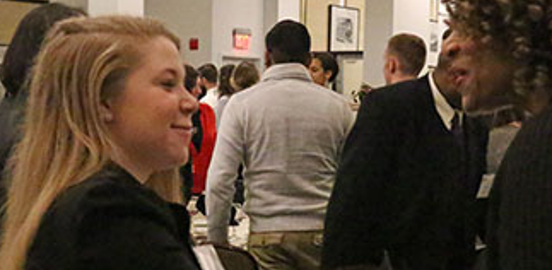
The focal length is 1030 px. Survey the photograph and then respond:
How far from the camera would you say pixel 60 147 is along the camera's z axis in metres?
1.48

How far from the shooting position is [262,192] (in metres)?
4.16

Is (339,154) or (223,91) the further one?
(223,91)

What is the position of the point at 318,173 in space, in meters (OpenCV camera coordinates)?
(0.17, 0.16, 4.17)

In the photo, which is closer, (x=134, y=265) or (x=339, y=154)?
(x=134, y=265)

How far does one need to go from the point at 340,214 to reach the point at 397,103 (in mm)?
412

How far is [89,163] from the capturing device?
1.46m

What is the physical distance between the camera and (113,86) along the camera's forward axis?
4.90 ft

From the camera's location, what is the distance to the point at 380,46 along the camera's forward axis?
10.8 metres

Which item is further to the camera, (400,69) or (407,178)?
(400,69)

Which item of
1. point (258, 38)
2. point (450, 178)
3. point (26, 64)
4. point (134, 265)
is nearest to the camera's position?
point (134, 265)

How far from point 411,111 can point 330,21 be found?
12.1 meters

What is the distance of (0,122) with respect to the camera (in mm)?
2855

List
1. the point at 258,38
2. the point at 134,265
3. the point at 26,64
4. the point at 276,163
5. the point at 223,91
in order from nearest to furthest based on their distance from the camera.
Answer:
the point at 134,265 → the point at 26,64 → the point at 276,163 → the point at 223,91 → the point at 258,38

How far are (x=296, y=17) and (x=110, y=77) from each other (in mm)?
13270

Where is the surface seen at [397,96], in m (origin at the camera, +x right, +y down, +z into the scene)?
(0.40, -0.13, 3.36)

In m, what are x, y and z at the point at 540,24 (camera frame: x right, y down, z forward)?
(0.33, -0.14, 1.29)

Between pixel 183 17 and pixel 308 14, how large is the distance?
1.90m

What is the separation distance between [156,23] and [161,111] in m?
0.18

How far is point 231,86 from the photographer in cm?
734

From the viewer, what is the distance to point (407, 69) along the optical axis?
4338 mm

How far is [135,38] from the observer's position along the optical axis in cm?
152

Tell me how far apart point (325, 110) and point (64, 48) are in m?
2.74
